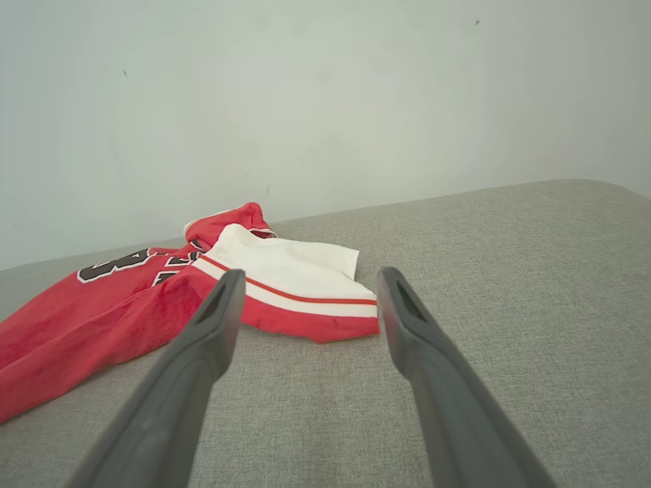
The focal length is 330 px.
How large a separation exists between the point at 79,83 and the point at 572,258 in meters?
0.749

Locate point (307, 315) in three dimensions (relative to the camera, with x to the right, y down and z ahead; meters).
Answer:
(-0.013, 0.052, 0.241)

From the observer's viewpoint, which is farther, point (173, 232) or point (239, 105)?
point (173, 232)

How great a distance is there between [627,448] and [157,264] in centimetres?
34.2

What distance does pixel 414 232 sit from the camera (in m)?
0.360

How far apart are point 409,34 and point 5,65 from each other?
2.256 feet

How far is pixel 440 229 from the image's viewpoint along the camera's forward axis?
357mm

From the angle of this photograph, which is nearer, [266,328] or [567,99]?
[266,328]

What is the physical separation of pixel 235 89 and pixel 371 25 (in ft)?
0.781

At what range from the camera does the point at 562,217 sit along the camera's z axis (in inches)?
13.54

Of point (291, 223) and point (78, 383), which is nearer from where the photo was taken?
point (78, 383)

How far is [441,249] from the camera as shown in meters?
0.321

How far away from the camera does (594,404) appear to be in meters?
0.178

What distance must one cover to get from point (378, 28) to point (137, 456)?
0.589 meters

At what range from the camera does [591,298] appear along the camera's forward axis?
23.8cm

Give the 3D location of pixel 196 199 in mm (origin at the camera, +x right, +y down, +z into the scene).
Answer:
(-252, -86, 646)

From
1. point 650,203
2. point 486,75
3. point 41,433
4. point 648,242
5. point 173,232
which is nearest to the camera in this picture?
point 41,433

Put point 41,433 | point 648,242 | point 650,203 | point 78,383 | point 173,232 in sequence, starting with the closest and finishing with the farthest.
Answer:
point 41,433, point 78,383, point 648,242, point 650,203, point 173,232

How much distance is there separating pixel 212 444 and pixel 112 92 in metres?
0.606

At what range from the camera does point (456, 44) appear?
50.8 cm

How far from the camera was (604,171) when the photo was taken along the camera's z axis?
1.928ft

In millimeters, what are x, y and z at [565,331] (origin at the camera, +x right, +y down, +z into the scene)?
(159, 58, 219)

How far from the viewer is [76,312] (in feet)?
0.925
